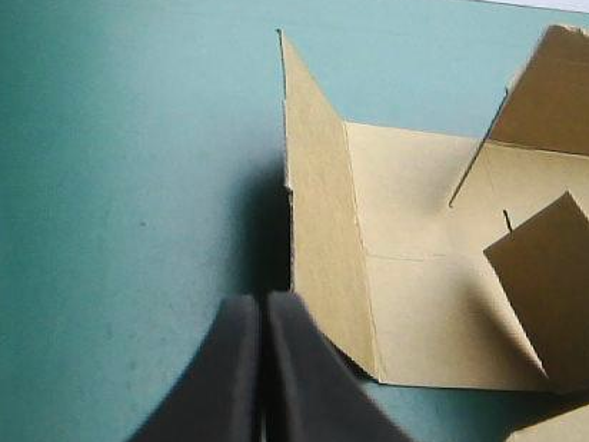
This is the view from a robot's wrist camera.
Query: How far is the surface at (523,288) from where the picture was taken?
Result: about 0.407 meters
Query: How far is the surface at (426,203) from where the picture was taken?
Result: about 0.466 meters
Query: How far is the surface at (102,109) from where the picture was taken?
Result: about 0.445 meters
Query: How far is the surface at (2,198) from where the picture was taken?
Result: about 0.389 meters
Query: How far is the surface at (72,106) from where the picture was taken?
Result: about 0.440 meters
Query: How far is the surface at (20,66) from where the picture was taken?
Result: about 0.446 meters
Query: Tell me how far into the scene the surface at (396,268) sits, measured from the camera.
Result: about 0.431 meters
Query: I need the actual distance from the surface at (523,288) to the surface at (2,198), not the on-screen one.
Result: about 0.295 meters
